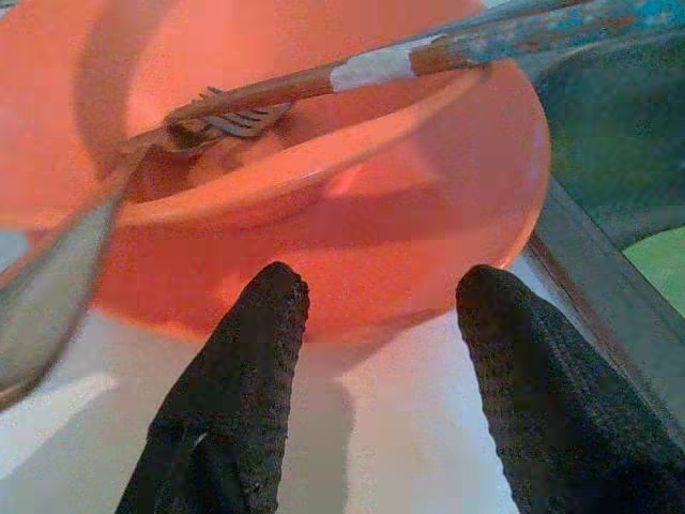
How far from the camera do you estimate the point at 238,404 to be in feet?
0.20

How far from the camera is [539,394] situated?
66mm

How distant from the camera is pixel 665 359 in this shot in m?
0.14

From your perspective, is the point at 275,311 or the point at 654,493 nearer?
the point at 654,493

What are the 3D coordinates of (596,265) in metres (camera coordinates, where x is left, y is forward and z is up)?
(-0.096, 0.165, -0.002)

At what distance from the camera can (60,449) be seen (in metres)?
0.13

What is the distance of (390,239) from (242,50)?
0.11 meters

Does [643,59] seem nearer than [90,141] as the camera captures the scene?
No

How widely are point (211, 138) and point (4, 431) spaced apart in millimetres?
123

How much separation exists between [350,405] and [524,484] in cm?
7.2

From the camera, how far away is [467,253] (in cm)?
14.4

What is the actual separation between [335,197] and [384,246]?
0.107 feet

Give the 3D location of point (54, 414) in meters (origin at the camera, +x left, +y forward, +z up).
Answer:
(0.093, 0.136, -0.049)

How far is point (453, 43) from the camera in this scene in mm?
99

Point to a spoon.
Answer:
[54,277]

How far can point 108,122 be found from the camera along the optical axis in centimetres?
16.4

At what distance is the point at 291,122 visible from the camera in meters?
0.19

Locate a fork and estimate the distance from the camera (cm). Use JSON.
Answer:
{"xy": [231, 119], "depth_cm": 17.8}

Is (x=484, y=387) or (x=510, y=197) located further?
(x=510, y=197)
